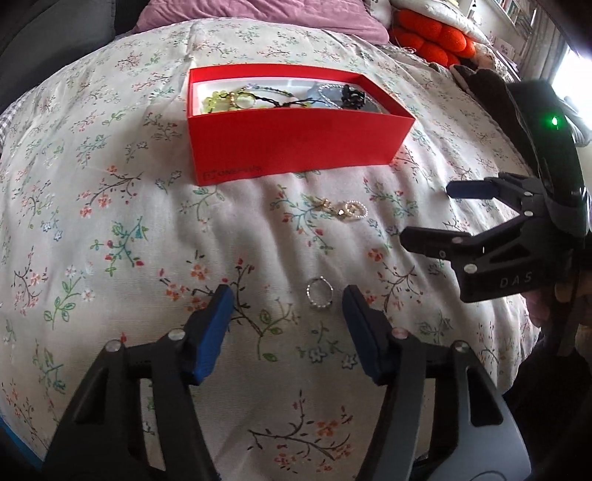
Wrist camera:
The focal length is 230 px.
What is the distance between the camera and the surface at (298, 150) (centimeters)?
=> 15.5
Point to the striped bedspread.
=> Not found.
I'd like the distance from the camera to the floral bedspread at (110, 207). I need it in centimeters.
=> 12.5
